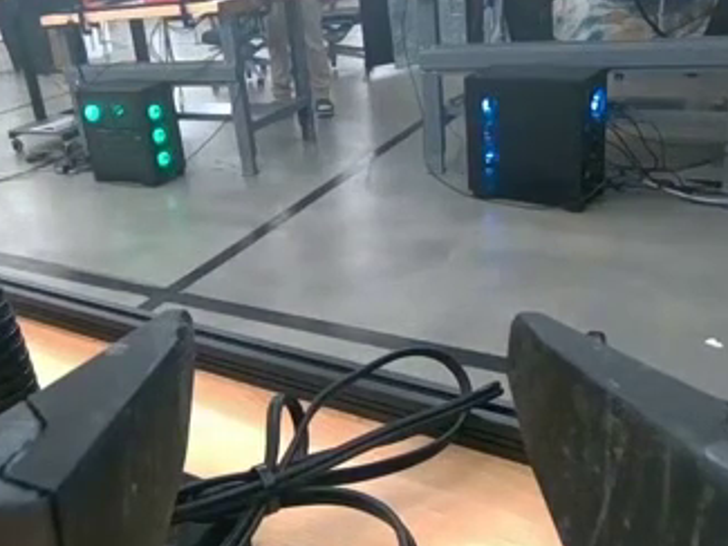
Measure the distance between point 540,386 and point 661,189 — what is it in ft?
8.837

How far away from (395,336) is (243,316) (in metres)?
0.449

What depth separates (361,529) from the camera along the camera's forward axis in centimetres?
32.2

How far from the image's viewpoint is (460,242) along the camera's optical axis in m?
2.334

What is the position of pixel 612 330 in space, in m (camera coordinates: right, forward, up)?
(0.583, 1.801, -0.133)

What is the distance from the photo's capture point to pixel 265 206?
2780mm

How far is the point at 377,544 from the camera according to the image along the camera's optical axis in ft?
1.031

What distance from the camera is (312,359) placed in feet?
1.374

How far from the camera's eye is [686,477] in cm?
7.1

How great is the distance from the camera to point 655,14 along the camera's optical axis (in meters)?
2.509

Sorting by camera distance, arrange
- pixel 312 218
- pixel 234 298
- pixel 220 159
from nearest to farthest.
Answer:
pixel 234 298, pixel 312 218, pixel 220 159

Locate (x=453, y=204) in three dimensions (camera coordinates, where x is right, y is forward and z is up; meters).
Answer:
(0.312, 2.641, 0.247)

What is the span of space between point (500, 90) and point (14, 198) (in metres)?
2.177

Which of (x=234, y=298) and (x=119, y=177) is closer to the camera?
(x=234, y=298)

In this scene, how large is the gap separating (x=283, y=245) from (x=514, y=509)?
7.096ft

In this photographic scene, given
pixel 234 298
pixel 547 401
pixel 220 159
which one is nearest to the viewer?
pixel 547 401

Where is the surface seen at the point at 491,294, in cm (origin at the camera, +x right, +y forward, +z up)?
(33.7, 201.4, -5.5)

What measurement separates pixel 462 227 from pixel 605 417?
2.385 metres

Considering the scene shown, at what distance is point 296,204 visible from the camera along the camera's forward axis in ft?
9.141

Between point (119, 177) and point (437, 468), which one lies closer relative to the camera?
point (437, 468)

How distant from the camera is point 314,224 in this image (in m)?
2.574

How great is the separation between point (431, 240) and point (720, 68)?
983 millimetres
